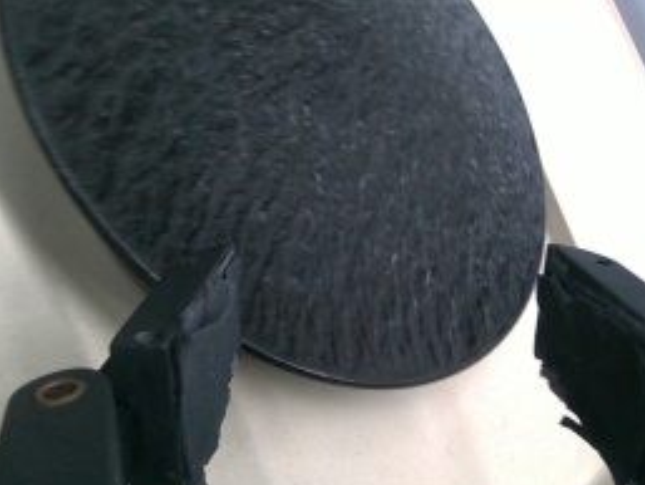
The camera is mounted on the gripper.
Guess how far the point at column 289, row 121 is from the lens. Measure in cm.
Estimated at 18.6 cm.
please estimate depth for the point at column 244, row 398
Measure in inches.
6.0 in.
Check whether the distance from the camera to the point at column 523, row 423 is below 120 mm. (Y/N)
N
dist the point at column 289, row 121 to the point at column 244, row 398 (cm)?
It comes to 9.1 cm.
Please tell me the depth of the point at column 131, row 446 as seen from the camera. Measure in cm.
Looks like 7.2 cm.
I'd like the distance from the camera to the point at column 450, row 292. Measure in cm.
Roughly 18.9 cm.
